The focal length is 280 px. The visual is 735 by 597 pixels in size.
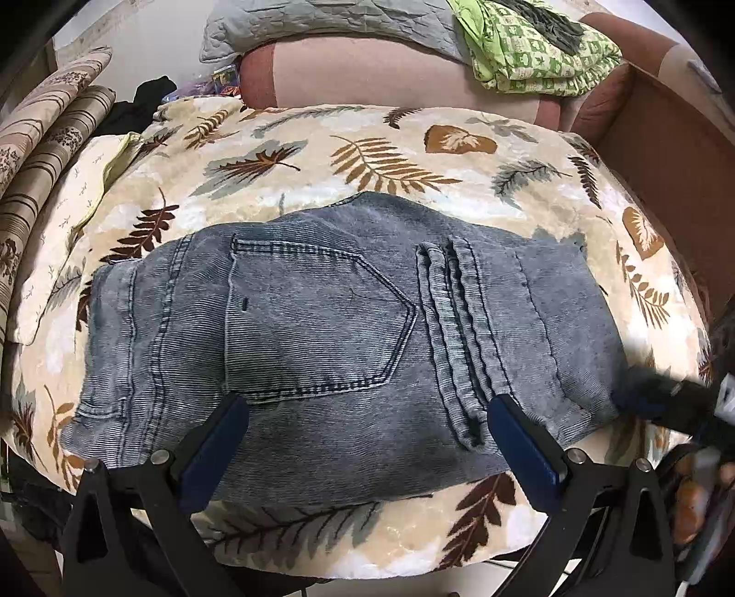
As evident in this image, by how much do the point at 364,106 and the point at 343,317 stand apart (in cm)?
51.1

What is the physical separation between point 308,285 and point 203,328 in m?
0.075

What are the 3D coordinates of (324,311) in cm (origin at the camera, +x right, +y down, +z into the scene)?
(-2.7, -0.2, 17.9)

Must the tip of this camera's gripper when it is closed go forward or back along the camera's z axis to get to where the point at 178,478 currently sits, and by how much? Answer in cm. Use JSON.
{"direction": "back", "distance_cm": 7.7}

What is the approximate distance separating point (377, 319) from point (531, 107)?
0.700m

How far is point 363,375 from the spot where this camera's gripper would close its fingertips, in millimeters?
36

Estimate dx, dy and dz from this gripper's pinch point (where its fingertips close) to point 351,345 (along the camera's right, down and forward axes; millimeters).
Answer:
(-9, -15, 43)

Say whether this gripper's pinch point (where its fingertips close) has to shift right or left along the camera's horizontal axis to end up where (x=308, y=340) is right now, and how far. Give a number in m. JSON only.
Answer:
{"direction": "left", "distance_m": 0.035}

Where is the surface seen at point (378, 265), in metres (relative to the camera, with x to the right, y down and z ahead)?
(0.009, -0.037, 0.209)

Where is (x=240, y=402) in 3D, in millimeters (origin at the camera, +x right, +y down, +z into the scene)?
(-48, 34, 97)

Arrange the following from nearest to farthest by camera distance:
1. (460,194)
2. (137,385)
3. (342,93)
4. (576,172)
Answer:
(137,385), (460,194), (576,172), (342,93)

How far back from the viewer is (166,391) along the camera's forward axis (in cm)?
13.1

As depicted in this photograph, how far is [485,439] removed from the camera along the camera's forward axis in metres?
0.143

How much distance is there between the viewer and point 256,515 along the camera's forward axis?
135 millimetres

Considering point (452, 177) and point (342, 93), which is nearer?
point (452, 177)

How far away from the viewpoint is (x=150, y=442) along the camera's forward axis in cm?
11.5

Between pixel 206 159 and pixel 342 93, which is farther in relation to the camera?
pixel 342 93

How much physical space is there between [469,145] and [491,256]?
281mm

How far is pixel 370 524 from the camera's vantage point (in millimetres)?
139

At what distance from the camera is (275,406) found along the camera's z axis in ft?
0.478

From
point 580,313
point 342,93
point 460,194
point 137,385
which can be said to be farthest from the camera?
point 342,93

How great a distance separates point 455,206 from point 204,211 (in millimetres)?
278

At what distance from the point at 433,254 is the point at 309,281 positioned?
0.098m

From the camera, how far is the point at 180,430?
0.407 ft

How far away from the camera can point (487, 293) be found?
19.0 cm

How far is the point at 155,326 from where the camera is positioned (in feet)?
0.475
